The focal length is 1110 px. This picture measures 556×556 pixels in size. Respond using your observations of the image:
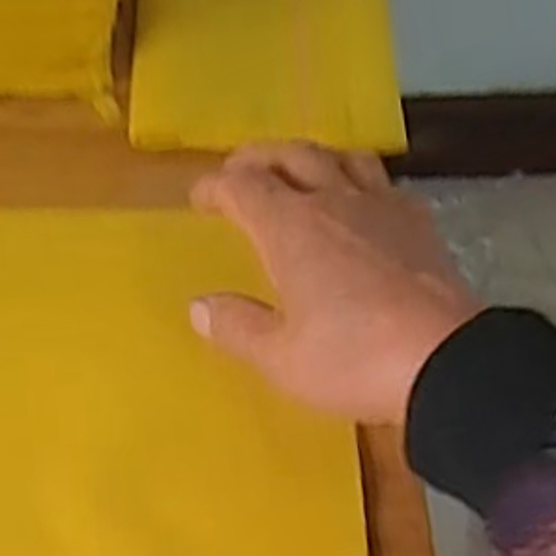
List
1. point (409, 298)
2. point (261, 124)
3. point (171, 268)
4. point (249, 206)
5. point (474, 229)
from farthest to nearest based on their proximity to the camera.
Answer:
point (474, 229) → point (261, 124) → point (171, 268) → point (249, 206) → point (409, 298)

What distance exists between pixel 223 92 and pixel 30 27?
9.4cm

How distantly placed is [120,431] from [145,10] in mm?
234

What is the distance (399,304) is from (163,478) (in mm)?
126

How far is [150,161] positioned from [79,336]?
3.95 inches

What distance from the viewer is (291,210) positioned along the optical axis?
37.8 centimetres

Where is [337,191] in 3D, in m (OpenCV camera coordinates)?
(0.021, -0.031, 0.394)

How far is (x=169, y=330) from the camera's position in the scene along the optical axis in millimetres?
448

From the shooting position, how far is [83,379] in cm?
43.7

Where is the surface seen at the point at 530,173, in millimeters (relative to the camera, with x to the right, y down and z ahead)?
(260, -108, 1152)

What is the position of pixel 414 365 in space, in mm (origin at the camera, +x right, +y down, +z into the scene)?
(41, 27, 339)

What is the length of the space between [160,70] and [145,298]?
0.424 ft

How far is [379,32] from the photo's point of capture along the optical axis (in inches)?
22.13

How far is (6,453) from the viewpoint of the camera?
419mm

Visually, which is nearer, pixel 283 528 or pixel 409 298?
pixel 409 298

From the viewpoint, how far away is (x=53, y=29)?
50.2 cm

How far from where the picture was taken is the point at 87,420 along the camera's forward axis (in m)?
0.428

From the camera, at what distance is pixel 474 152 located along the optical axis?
113.5 cm

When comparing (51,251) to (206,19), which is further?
(206,19)

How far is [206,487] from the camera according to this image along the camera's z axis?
1.357 feet

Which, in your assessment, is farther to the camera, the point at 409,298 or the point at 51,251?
the point at 51,251

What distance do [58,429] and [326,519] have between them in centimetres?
10.8

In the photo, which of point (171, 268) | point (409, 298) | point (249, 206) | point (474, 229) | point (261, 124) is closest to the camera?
point (409, 298)
